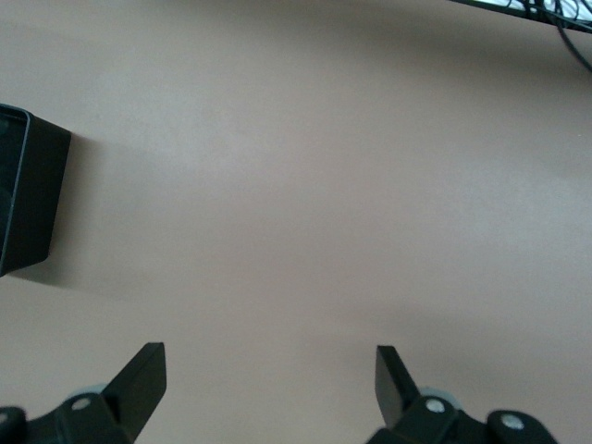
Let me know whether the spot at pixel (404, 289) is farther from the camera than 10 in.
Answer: Yes
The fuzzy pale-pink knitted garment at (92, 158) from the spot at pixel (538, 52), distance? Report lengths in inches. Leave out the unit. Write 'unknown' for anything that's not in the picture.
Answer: unknown
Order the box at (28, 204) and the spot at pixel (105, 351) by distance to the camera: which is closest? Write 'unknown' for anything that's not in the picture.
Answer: box at (28, 204)
